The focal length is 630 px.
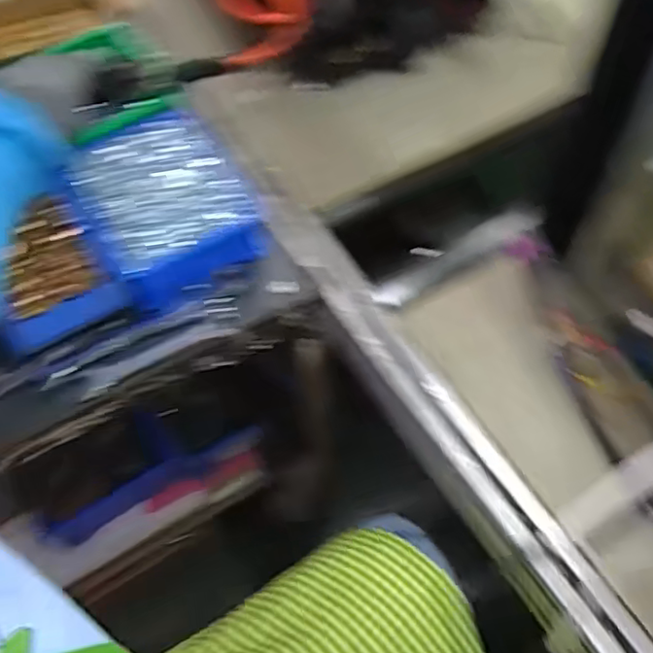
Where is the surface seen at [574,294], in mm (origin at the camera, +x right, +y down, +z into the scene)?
(237, -30, 602)

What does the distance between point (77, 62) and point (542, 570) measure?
73.6 centimetres

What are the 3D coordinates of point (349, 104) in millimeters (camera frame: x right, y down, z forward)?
(32, -307, 873)

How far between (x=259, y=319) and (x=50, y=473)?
372 millimetres

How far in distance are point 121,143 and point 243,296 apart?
0.728 feet

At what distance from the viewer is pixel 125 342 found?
623 millimetres

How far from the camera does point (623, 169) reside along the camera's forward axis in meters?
0.504

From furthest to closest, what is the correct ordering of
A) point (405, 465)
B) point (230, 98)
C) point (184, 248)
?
point (405, 465)
point (230, 98)
point (184, 248)

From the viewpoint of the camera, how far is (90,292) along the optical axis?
60.5 centimetres

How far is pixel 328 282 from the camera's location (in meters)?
0.666

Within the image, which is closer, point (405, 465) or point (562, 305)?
point (562, 305)

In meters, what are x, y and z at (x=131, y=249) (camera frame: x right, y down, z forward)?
(-0.187, -0.074, 0.605)

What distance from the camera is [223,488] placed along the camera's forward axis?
95.7 cm

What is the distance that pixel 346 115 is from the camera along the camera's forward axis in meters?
0.874

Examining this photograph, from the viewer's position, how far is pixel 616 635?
47.7 centimetres

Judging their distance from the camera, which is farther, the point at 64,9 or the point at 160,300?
the point at 64,9

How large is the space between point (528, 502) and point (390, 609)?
0.165m

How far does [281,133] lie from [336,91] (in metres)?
0.095

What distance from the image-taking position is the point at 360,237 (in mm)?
806

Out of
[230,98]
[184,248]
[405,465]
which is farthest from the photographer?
[405,465]

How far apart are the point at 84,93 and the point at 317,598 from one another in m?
0.629

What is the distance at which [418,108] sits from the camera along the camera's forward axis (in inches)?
34.49
